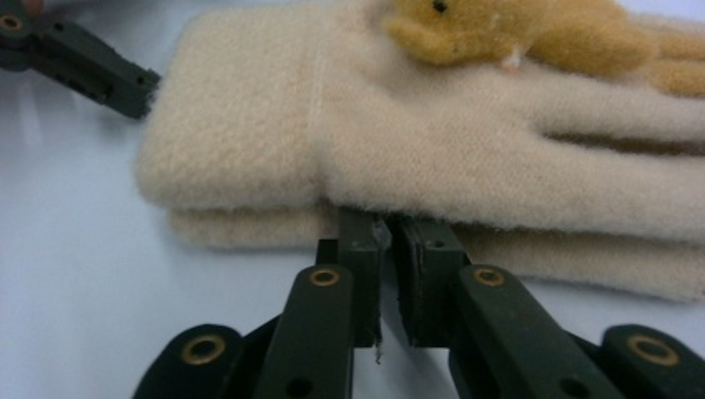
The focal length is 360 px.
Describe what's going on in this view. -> A pair of cream knit gloves lies stacked on a white surface, with a fuzzy golden-brown animal figure on top. The dark gripper's jaws reach in from the bottom, at the edge of the gloves. Part of another dark gripper-like piece is visible at the upper left.
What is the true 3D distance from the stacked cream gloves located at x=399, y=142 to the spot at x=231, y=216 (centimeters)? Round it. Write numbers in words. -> five centimetres
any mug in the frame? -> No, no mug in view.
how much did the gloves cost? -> Can't tell the price from the photo.
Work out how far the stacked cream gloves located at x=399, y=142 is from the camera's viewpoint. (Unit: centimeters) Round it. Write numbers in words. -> eight centimetres
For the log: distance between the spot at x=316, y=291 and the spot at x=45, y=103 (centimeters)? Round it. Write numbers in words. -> seventeen centimetres
